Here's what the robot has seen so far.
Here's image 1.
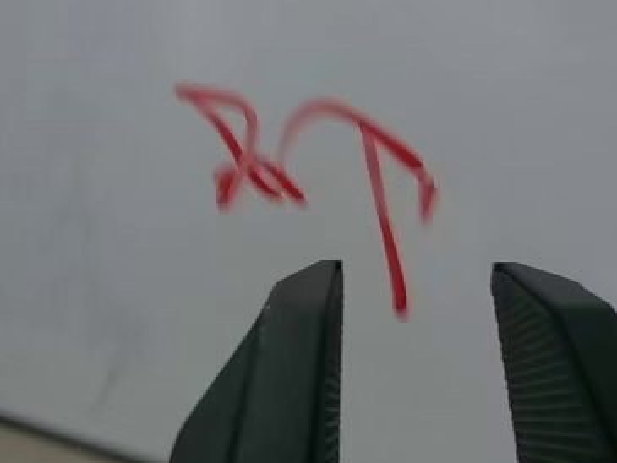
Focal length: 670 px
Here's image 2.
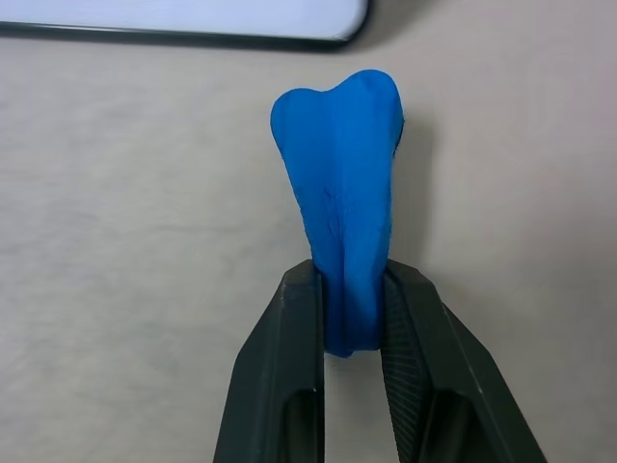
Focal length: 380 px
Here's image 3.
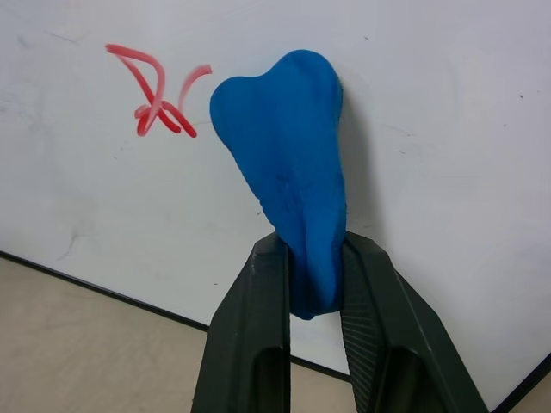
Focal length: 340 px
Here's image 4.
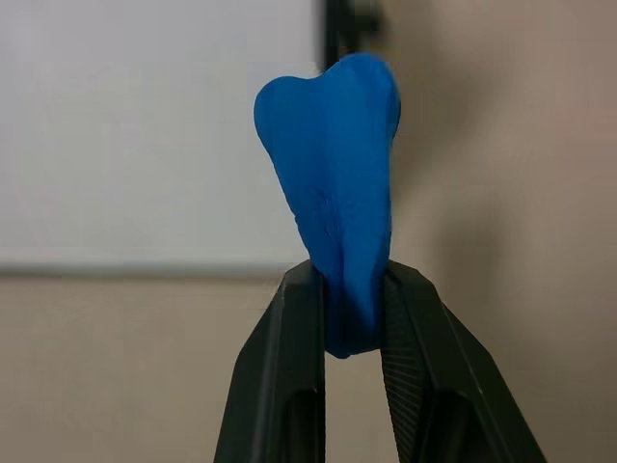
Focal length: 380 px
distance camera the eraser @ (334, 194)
8.6 cm.
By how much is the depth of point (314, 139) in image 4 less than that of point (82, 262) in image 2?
2.6 cm.
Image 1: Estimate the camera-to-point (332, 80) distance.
12.9 cm.
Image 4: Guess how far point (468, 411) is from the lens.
5.9 cm.
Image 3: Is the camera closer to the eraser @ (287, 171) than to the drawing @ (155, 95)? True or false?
True.
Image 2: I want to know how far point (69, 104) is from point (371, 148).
10.2 cm.
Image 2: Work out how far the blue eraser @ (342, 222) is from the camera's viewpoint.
9.0 cm.
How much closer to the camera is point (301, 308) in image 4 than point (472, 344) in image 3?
4.9 cm.
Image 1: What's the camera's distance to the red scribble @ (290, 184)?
14.2 cm.
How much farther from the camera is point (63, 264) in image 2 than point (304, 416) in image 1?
4.9 cm.
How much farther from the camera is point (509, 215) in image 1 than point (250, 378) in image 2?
6.4 cm.
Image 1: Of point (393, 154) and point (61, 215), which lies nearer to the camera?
Point (393, 154).
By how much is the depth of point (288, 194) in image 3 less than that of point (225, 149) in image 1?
5.5 cm.
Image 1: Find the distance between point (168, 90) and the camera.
14.2 cm.
